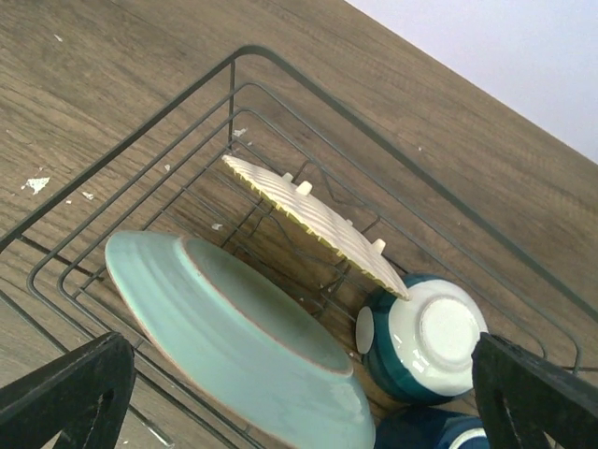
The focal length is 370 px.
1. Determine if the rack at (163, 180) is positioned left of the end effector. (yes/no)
Yes
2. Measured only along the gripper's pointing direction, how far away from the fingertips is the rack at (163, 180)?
22.1 centimetres
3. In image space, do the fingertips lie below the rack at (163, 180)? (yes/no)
Yes
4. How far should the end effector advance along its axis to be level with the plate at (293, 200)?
13.0 centimetres
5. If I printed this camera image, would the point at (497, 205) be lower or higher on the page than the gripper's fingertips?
Higher
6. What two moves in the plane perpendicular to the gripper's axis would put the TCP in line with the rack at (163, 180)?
11.8 centimetres to the left, 2.5 centimetres down
